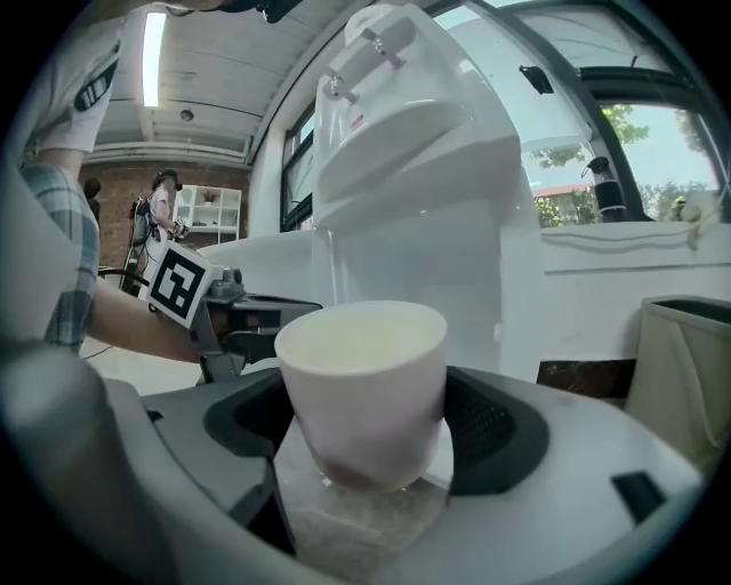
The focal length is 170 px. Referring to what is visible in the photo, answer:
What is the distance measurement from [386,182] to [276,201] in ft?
8.220

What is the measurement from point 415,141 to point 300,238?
0.800 feet

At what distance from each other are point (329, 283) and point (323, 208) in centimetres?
13.1

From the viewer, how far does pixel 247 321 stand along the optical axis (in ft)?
0.511

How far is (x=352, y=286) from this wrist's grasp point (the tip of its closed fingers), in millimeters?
217

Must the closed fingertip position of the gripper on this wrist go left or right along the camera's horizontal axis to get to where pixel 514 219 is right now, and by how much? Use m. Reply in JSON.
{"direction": "right", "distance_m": 0.153}

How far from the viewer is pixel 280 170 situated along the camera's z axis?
2052 mm

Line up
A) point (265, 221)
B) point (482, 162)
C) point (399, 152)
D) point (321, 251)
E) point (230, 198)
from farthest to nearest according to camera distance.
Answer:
1. point (230, 198)
2. point (265, 221)
3. point (321, 251)
4. point (399, 152)
5. point (482, 162)

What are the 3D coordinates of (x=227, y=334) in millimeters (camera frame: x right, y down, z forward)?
(-146, 49, 151)

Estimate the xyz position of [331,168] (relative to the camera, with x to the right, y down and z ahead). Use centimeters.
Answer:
(-4.5, -15.5, 19.5)

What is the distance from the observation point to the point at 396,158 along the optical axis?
0.153 meters

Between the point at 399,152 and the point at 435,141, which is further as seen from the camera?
the point at 399,152

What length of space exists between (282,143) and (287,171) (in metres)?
0.605

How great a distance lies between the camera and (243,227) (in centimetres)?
270.1

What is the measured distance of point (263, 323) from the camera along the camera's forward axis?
0.162 meters

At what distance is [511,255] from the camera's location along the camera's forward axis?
142 millimetres

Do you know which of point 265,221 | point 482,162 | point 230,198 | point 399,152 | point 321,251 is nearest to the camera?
point 482,162

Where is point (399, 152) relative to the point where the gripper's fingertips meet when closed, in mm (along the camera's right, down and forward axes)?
(41, -191, 42)

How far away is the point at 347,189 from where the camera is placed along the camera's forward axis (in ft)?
0.690

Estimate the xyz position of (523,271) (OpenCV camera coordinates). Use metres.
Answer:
(0.152, -0.016, 0.133)

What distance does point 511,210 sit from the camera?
13.3cm

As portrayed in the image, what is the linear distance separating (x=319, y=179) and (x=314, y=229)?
0.093m

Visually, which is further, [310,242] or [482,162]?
[310,242]

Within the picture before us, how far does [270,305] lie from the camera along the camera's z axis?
168mm

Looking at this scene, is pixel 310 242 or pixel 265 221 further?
pixel 265 221

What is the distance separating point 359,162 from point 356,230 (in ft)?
0.389
